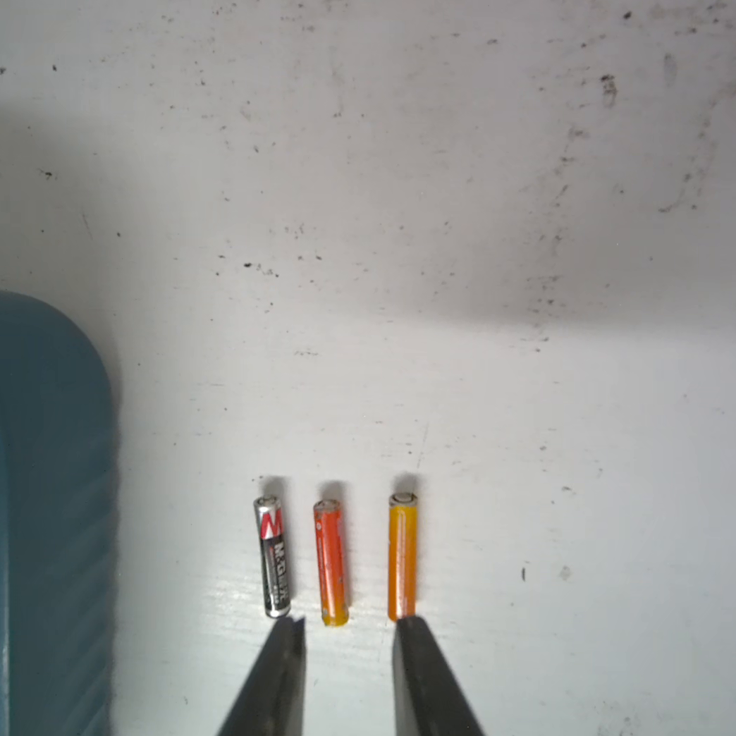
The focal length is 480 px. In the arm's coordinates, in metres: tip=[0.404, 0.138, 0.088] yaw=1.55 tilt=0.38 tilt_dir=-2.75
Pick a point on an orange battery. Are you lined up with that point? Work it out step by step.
Orange battery: at (330, 509)
Where the gripper would land: (374, 494)
Error right in the picture ≈ -0.015 m
Error up in the picture ≈ -0.003 m
Picture right, in the arm's axes = (cos(yaw), sin(yaw)) = (cos(1.55), sin(1.55)) = (0.021, 1.000)
Picture up, in the arm's axes = (-sin(yaw), cos(yaw)) = (-1.000, 0.021)
Move = error right * picture right + error up * picture up = -0.015 * (0.021, 1.000) + (-0.003) * (-1.000, 0.021) = (0.003, -0.015) m
Goal = tip + move = (0.404, 0.138) + (0.003, -0.015) = (0.407, 0.123) m
Length of the move = sqrt(0.003^2 + (-0.015)^2) = 0.015 m
Lined up (within 0.02 m)? 0.015 < 0.02, so yes
